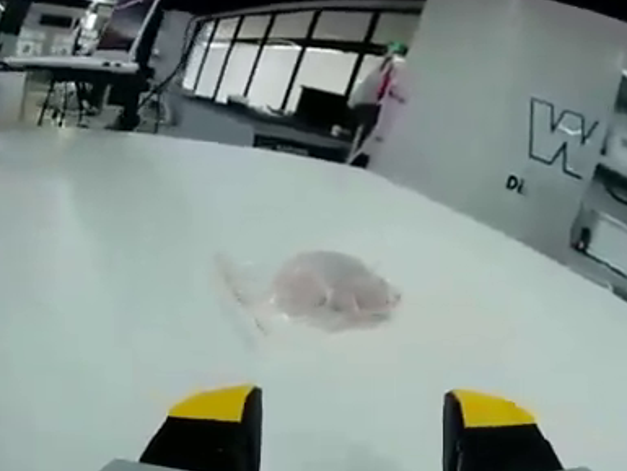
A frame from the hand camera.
- How far would I have to move to get from pixel (186, 250) to pixel (404, 281) in a straight line in meters? Reply in plain English.
- It comes to 0.20 m.
- How far would I have to move to get from pixel (222, 129) to pixel (90, 31) in a straight line in meters? Reply in plain English.
- It comes to 4.14 m.
- How far would I have to move to get from pixel (567, 30) to pixel (290, 22) in a straight line in meters? Reply in plain English.
- It comes to 3.76 m.
- Is pixel (186, 250) nearer than 0.4 m to the camera or not?
- Yes
